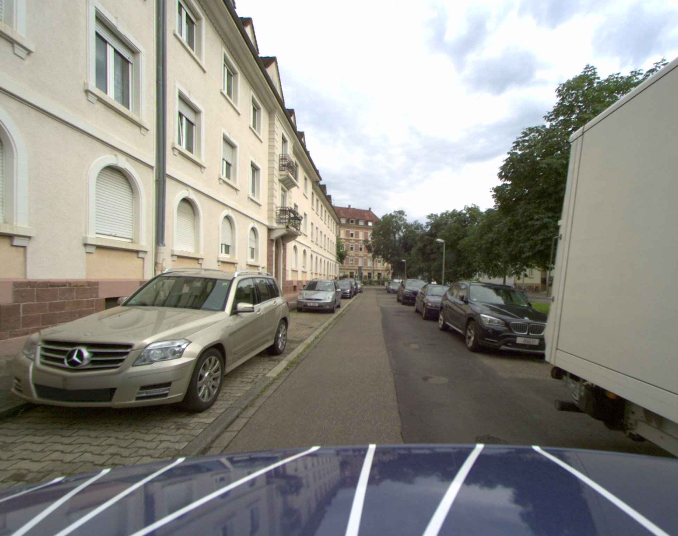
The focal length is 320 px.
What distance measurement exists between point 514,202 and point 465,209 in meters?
17.2

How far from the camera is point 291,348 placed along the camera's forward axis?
25.5 feet

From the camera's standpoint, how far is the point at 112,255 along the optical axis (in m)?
7.49

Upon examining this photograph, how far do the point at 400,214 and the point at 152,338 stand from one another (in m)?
53.0

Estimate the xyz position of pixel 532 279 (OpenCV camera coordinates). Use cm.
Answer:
(2748, 160, 4228)

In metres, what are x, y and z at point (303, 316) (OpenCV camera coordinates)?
(-1.42, 2.06, 13.61)

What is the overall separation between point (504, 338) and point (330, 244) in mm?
36719

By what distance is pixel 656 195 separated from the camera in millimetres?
1841

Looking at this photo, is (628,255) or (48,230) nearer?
(628,255)

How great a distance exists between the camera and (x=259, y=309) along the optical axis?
6435 mm

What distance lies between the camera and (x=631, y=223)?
79.5 inches

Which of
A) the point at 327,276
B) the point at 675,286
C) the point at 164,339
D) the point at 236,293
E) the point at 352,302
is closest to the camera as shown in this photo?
the point at 675,286

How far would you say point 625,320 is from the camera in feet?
6.43

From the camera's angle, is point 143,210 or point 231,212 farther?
point 231,212

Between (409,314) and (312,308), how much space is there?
13.8ft

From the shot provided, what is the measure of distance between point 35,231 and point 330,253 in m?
36.0

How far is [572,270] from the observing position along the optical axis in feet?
8.54

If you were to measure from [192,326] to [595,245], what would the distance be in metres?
4.35

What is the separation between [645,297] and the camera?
1813mm

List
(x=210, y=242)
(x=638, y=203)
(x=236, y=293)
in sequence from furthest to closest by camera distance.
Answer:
(x=210, y=242) > (x=236, y=293) > (x=638, y=203)

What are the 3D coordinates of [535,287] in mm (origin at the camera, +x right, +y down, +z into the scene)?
(26846, 2573, 40670)

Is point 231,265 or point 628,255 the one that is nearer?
point 628,255

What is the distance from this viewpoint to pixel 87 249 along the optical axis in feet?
22.4
